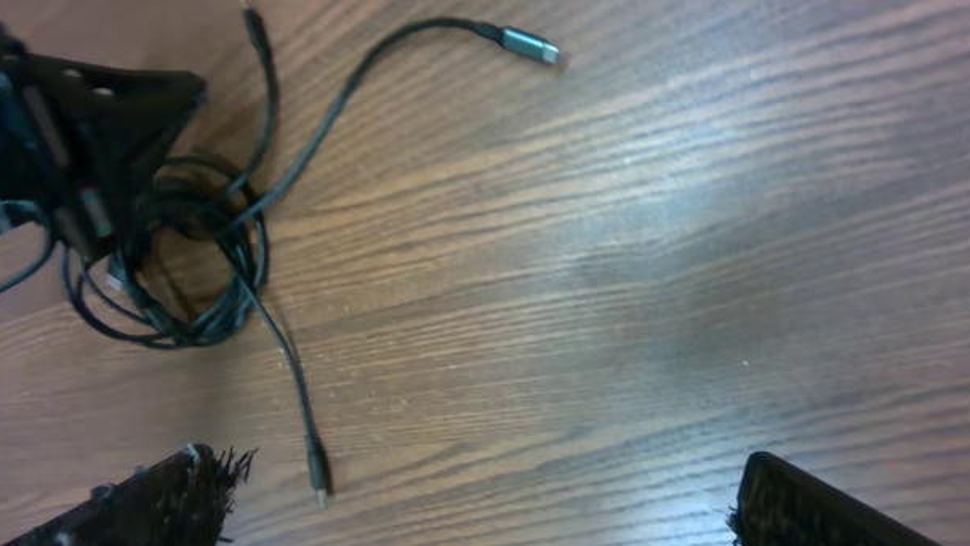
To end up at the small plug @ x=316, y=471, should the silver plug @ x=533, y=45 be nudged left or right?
Left.
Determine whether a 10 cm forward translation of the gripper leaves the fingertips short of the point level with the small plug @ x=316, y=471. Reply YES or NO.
YES.
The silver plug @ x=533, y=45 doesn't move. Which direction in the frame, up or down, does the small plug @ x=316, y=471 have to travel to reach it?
Up.
